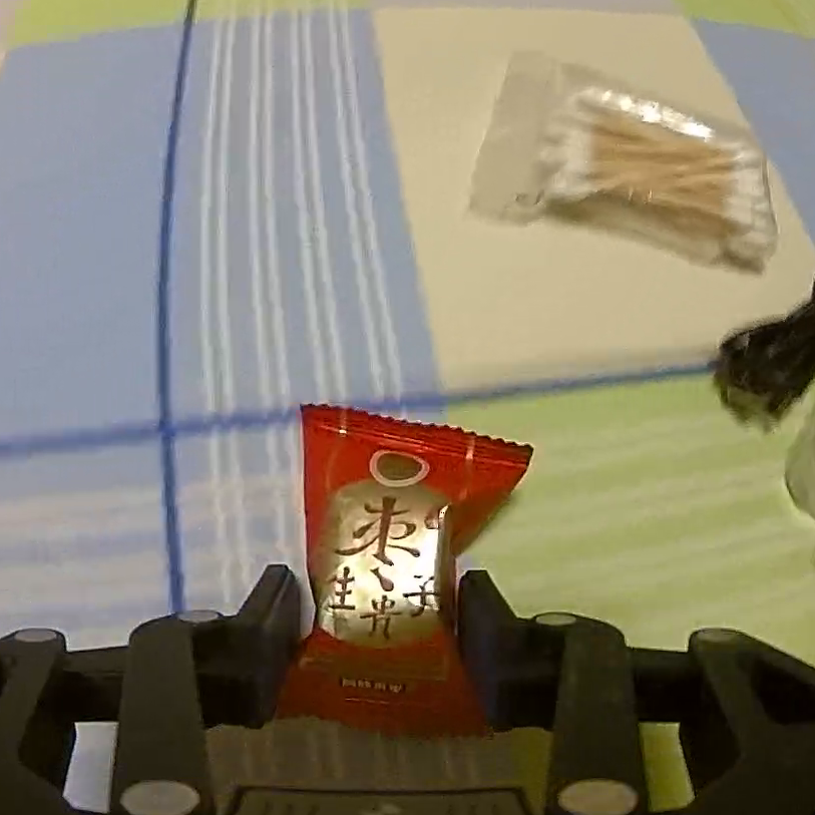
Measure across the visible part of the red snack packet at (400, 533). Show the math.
True size ≈ 6.6 cm
Endpoints: (369, 730), (418, 423)
Size in the image = √((418 - 369)² + (730 - 423)²) = 311 px
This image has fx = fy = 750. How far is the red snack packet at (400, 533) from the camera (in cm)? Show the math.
Distance from the camera = focal length · true size / size in the image = 750 · 6.6 / 311 = 15.9 cm
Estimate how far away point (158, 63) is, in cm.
24.6
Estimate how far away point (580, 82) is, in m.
0.230
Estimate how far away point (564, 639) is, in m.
0.097
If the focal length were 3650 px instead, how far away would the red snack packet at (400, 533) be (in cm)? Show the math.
Distance from the camera = focal length · true size / size in the image = 3650 · 6.6 / 311 = 77.5 cm
